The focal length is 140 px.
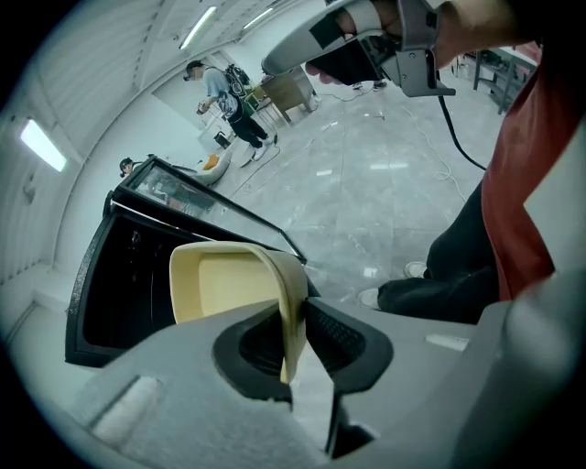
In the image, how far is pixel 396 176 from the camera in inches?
33.81

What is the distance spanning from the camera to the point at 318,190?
118.6 centimetres

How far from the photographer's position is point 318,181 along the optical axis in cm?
121.7

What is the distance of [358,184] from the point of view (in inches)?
39.57

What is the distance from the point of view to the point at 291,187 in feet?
4.50

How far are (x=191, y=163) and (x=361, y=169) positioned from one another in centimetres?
363.0

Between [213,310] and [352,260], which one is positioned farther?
[352,260]

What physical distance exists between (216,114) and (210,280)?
4.28 metres

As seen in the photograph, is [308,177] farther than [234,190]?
No

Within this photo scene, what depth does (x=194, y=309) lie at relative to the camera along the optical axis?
14.3 centimetres

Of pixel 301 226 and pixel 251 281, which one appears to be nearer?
pixel 251 281

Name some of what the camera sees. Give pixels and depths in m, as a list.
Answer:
- container [229,286]: 0.138 m

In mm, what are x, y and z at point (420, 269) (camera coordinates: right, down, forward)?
(722, 218, 616)

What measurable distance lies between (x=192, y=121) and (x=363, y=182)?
4.22m

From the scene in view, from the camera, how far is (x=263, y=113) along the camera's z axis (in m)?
2.04

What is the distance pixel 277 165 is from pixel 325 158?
0.64 metres

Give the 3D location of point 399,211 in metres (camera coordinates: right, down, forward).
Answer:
(0.699, -0.139, 0.789)

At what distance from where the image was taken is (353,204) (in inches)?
38.36
